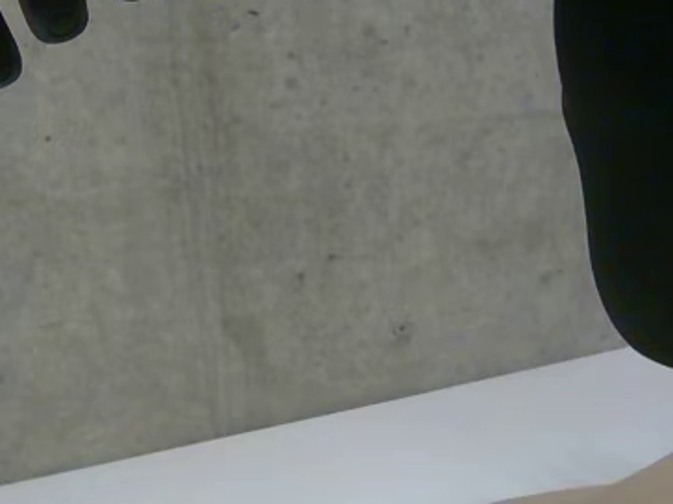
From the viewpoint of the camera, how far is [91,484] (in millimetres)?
650

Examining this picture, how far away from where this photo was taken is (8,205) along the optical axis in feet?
2.105

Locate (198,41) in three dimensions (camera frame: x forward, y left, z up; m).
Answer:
(0.702, 0.136, 0.207)

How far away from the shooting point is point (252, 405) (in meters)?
0.754

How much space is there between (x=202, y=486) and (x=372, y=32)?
491mm

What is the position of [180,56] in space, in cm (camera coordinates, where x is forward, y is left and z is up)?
(69.6, 15.3, 19.2)

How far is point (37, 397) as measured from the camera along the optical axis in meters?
0.666

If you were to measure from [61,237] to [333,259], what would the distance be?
280mm

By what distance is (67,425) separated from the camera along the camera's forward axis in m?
0.679

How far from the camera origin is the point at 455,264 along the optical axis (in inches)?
33.14

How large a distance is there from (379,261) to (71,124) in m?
0.352

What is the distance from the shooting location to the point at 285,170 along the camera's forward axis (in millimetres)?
749

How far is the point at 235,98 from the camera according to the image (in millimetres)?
722

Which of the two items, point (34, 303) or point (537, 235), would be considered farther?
point (537, 235)

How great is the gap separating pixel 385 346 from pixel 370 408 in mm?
71

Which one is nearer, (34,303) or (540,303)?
(34,303)

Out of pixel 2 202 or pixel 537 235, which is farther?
pixel 537 235

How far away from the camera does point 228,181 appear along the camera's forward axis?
725 mm

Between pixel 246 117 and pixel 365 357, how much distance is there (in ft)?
0.950

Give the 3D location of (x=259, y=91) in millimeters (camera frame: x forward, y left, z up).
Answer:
(732, 79, 163)

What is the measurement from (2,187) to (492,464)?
506mm
